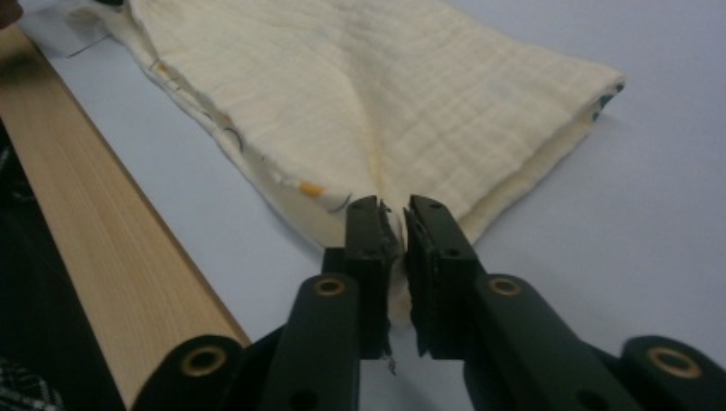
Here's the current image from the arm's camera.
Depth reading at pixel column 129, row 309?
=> 154 mm from the camera.
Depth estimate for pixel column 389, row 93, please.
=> About 173 mm from the camera.
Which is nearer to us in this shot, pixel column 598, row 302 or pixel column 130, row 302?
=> That would be pixel column 598, row 302.
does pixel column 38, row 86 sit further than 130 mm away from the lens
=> Yes.
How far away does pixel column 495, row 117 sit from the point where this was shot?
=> 158 mm, roughly.
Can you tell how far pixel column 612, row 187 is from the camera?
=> Close to 152 mm.
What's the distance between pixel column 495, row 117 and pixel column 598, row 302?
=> Around 81 mm.
